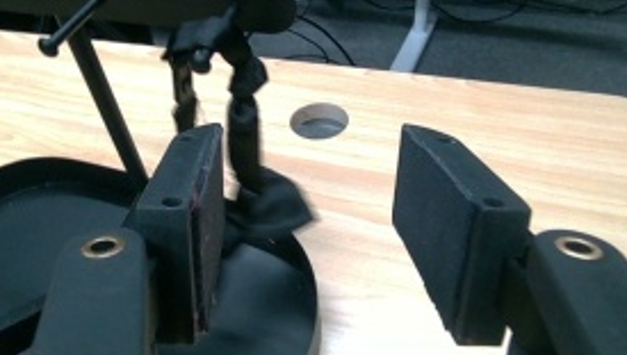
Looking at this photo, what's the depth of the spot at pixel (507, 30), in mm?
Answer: 1677 mm
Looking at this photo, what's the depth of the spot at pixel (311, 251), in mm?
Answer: 331 mm
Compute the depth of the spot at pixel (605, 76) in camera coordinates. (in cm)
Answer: 147.6 cm
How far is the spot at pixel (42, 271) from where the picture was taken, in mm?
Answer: 327 mm
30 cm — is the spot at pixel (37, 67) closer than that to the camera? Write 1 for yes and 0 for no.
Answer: 0
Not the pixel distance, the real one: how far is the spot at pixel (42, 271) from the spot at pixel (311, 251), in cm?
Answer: 18.4 cm
